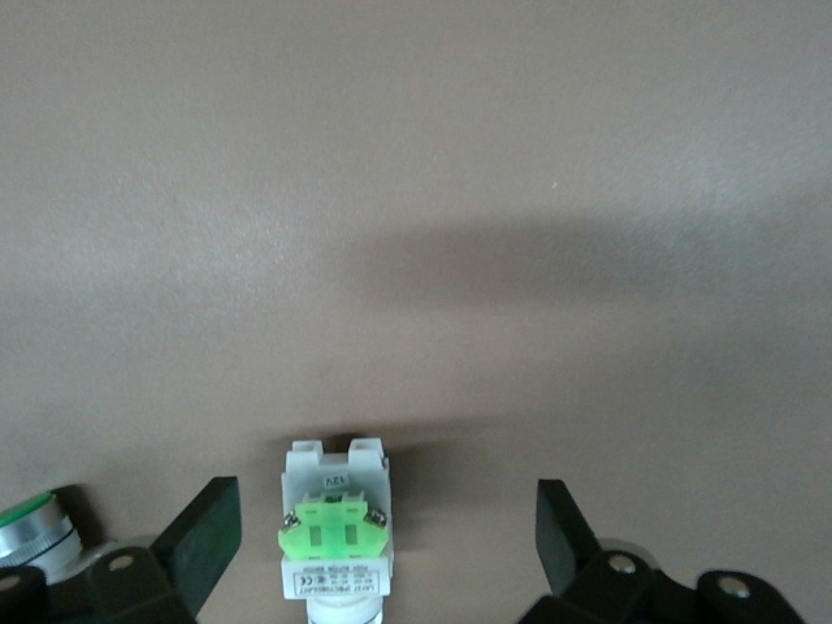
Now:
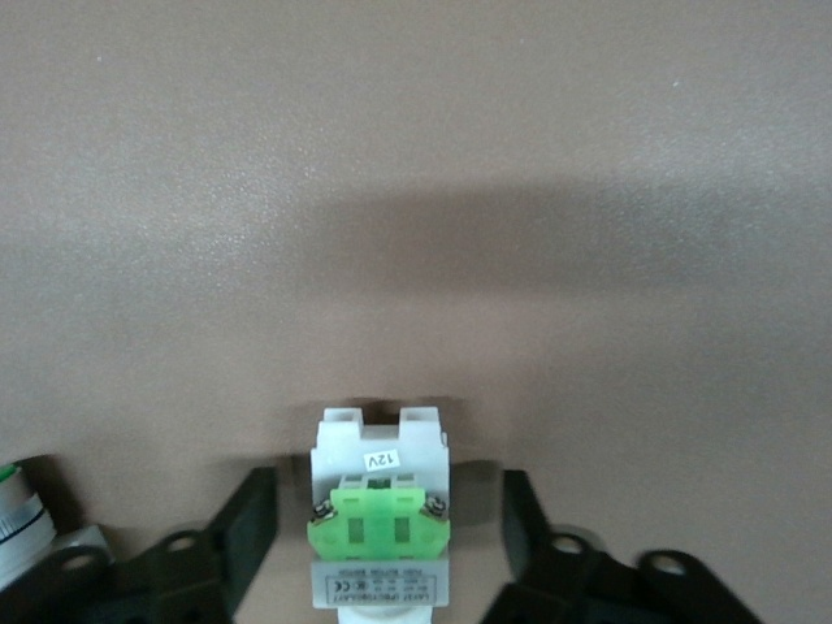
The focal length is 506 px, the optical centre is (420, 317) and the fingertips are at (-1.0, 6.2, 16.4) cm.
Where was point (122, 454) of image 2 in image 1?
[135, 482]
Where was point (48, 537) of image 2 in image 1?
[76, 551]
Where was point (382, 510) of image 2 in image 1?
[335, 519]
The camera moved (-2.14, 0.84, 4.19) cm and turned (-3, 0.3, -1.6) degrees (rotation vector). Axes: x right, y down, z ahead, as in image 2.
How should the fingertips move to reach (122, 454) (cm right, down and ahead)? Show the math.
Match in image 1: (135, 482)
Lens distortion: small, but the point shifts too little to triangulate reliably
Estimated depth ≈ 15.3 cm
Right of the camera = (x − centre x) × depth ÷ focal length = (122 − 420) × 15.3 ÷ 506 = -9.0 cm
Down from the camera = (y − centre y) × depth ÷ focal length = (454 − 317) × 15.3 ÷ 506 = 4.1 cm
From the fingertips = (right, down, depth) − fingertips = (-9.0, 4.1, 15.3) − (-1.0, 6.2, 16.4) = (-8.0, -2.1, -1.1) cm
Between the fingers? no
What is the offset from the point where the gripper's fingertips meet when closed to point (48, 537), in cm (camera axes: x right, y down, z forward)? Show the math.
Match in image 1: (76, 551)
Lens distortion: small
Without the rotation = (76, 551) rotated by (3, -0.3, 1.6) degrees = (74, 511)
Disparity in x = 74 − 48 = 26 px
Pixels from centre = 74 − 420 = -346 px
Depth = (focal length × move right − pixels from centre × move ahead) ÷ disparity = (506 × (-2.14) − (-346) × 4.19) ÷ 26 = (-1082.84 − (-1449.74)) ÷ 26 = 366.9 ÷ 26 = 14.1 cm
Right of the camera ≈ -10.5 cm
Down from the camera ≈ 6.3 cm
From the fingertips = (right, down, depth) − fingertips = (-10.5, 6.3, 14.1) − (-1.0, 6.2, 16.4) = (-9.5, 0.1, -2.3) cm
Between the fingers? no
